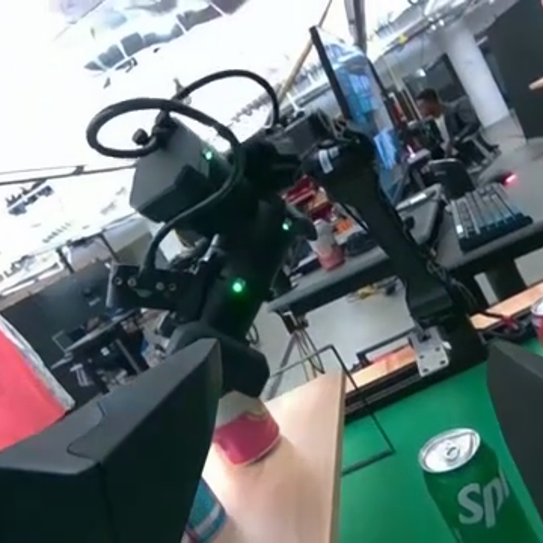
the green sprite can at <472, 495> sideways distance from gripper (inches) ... right 5
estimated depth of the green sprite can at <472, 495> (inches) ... 15
